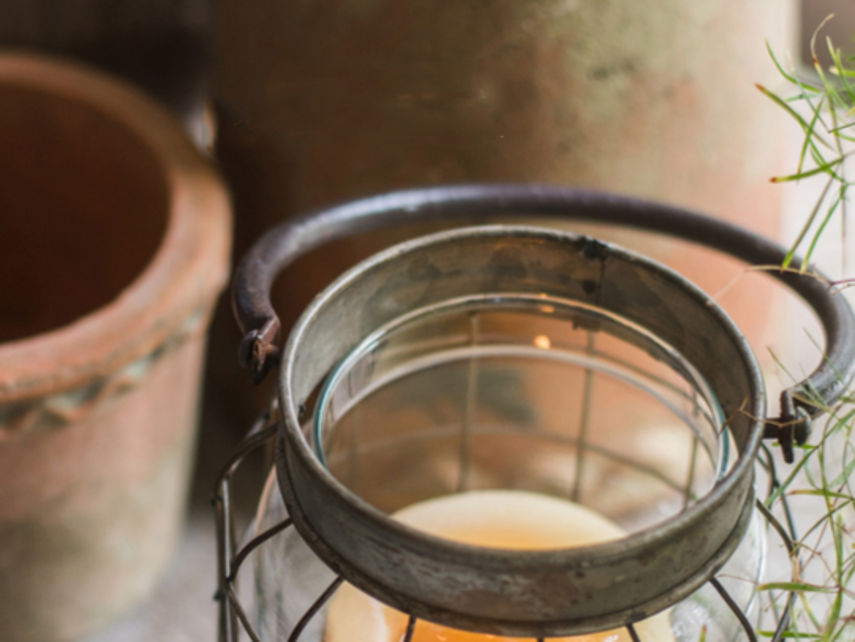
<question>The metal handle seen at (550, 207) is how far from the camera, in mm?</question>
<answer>~480mm</answer>
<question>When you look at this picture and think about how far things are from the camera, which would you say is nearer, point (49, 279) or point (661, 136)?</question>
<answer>point (661, 136)</answer>
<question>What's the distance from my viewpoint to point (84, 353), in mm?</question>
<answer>~537mm</answer>
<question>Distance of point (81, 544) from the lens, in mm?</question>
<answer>~596mm</answer>
